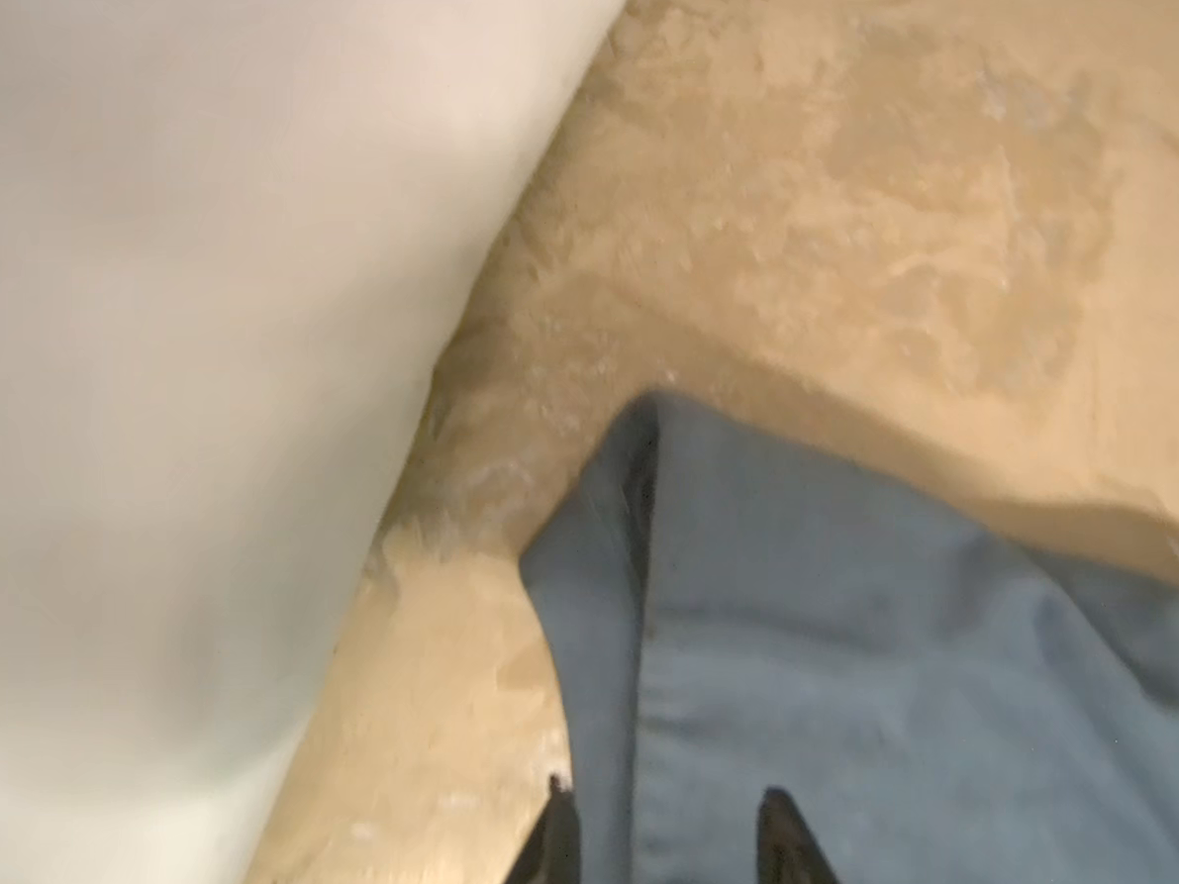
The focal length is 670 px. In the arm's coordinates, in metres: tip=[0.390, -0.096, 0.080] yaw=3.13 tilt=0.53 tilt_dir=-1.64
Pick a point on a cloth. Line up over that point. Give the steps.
Cloth: at (1170, 824)
Going straight down, the gripper lands at: (652, 690)
Error right in the picture ≈ 0.120 m
Error up in the picture ≈ -0.030 m
Picture right, in the arm's axes = (cos(yaw), sin(yaw)) = (cos(3.13), sin(3.13)) = (-1.000, 0.012)
Picture up, in the arm's axes = (-sin(yaw), cos(yaw)) = (-0.012, -1.000)
Move = error right * picture right + error up * picture up = 0.120 * (-1.000, 0.012) + (-0.030) * (-0.012, -1.000) = (-0.120, 0.031) m
New position = tip + move = (0.390, -0.096) + (-0.120, 0.031) = (0.270, -0.065) m
Length of the move = sqrt((-0.120)^2 + 0.031^2) = 0.124 m
Lined up before the move (within 0.02 m)? 0.124 >= 0.02, so no
